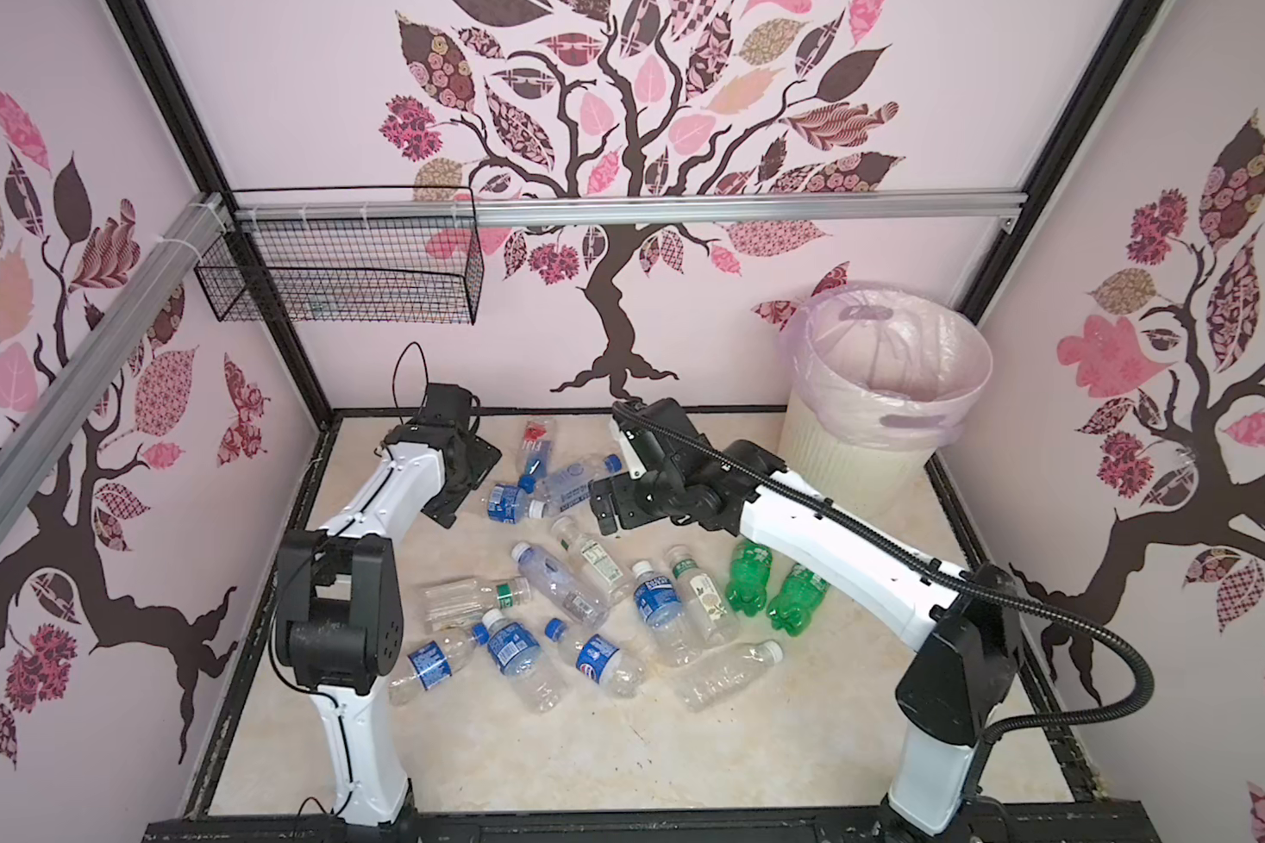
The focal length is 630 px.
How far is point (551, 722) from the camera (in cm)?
85.7
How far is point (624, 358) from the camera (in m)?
1.20
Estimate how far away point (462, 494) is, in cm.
89.1
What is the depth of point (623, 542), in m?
1.05
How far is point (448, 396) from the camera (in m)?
0.79
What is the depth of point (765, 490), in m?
0.56
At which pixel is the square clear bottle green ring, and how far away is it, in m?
(454, 602), 0.953 m
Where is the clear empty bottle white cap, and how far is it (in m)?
(698, 684), 0.881 m
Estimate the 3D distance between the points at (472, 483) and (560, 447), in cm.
31.3
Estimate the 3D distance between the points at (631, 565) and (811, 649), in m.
0.29
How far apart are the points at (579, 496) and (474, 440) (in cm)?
21.7
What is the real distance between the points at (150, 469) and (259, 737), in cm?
38.1
